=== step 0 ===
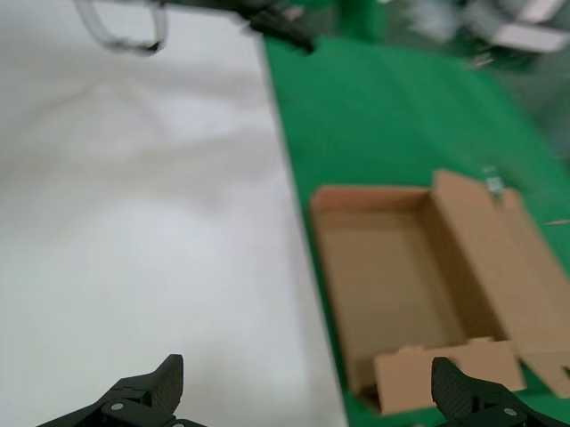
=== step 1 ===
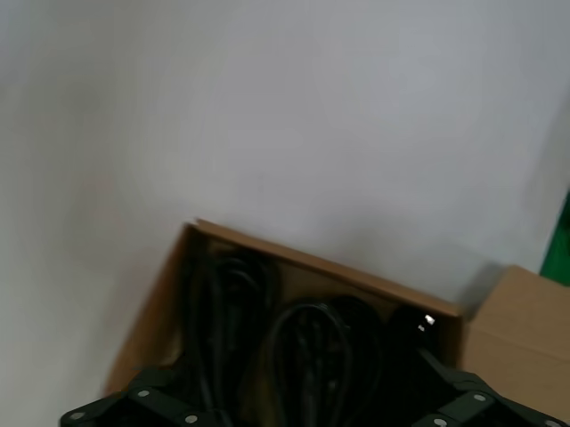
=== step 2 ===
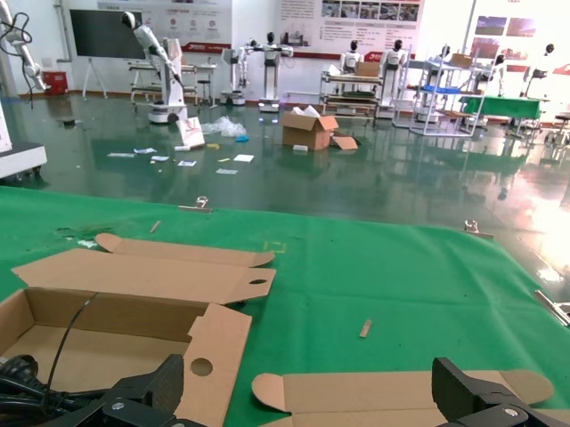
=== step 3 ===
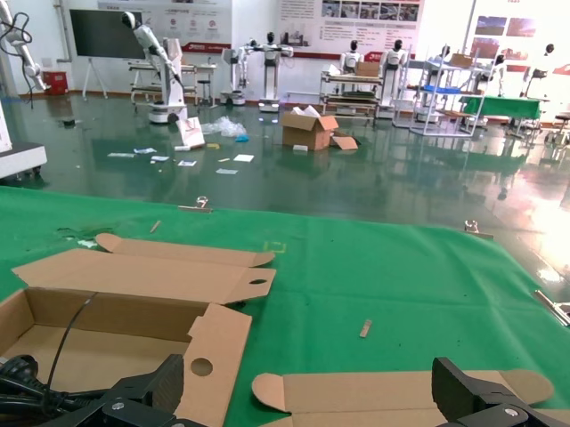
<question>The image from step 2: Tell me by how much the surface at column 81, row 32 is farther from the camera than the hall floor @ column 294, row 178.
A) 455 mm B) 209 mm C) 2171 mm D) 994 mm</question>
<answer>C)</answer>
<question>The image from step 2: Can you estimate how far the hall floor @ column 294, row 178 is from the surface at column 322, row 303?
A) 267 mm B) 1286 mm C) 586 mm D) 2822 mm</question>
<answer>D)</answer>
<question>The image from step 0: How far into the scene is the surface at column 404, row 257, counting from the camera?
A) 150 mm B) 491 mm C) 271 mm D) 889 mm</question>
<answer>B)</answer>
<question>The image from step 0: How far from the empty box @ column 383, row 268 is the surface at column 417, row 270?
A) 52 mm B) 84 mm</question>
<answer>A)</answer>
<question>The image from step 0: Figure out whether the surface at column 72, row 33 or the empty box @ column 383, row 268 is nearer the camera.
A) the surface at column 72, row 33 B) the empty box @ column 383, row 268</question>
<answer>B)</answer>
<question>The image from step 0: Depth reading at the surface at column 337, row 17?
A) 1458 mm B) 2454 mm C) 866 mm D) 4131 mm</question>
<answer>A)</answer>
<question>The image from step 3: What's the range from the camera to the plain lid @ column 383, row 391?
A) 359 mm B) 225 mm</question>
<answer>A)</answer>
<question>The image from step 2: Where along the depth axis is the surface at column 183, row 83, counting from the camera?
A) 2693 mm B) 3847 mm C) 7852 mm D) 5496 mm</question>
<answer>D)</answer>
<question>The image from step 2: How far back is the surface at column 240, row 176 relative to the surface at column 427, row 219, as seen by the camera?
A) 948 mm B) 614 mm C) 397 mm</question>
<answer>B)</answer>
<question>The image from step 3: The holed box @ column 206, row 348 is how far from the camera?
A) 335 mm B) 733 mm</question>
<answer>A)</answer>
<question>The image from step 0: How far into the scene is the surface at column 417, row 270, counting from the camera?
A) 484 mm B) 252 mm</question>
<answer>A)</answer>
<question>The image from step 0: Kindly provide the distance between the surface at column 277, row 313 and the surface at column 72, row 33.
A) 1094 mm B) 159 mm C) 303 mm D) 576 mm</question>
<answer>D)</answer>
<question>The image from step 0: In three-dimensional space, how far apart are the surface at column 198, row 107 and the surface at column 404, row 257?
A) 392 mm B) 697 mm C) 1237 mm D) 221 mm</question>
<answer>A)</answer>
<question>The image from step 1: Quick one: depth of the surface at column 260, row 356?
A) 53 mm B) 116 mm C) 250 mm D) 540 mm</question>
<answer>C)</answer>
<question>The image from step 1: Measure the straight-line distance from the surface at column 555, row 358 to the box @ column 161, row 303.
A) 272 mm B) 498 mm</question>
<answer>A)</answer>
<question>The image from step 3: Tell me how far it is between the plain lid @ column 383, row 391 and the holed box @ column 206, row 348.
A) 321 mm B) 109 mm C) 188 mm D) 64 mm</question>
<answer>C)</answer>
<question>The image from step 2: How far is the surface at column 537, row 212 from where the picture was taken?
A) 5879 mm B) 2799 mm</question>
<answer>B)</answer>
